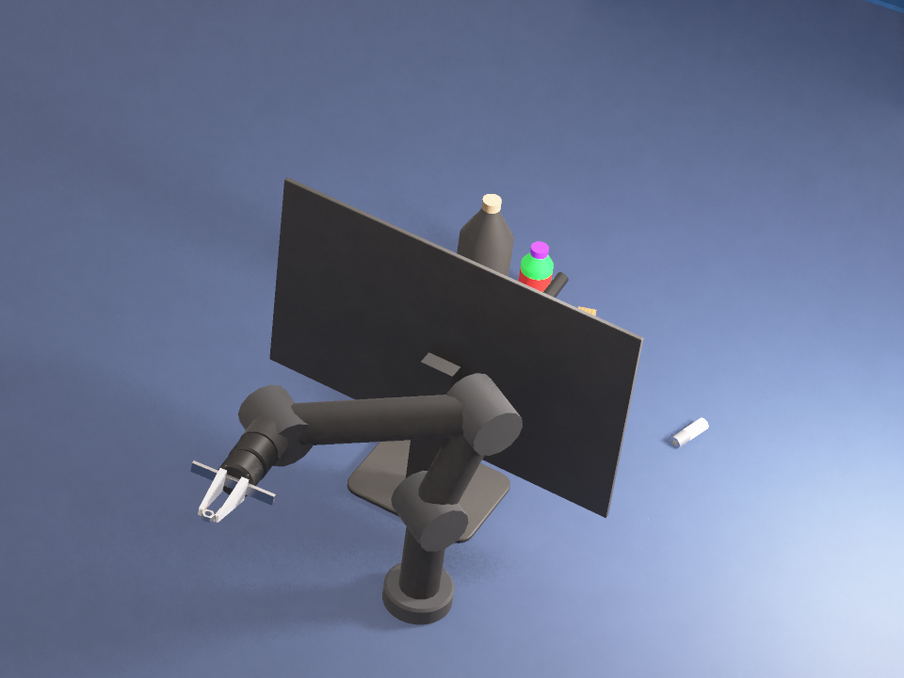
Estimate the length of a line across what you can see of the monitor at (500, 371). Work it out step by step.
Real size ≈ 60.0 cm
Endpoints: (276, 271), (625, 428)
Size in pixels = √((625 - 276)² + (428 - 271)²) = 383 px
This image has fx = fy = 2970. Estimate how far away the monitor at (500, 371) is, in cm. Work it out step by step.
Distance = focal length × real size / size in pixels = 2970 × 60.0 / 383 = 465.3 cm
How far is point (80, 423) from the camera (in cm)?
468.2
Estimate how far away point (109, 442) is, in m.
4.658
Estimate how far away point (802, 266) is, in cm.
513.6
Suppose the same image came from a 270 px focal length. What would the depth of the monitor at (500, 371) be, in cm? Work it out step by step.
Distance = focal length × real size / size in pixels = 270 × 60.0 / 383 = 42.3 cm
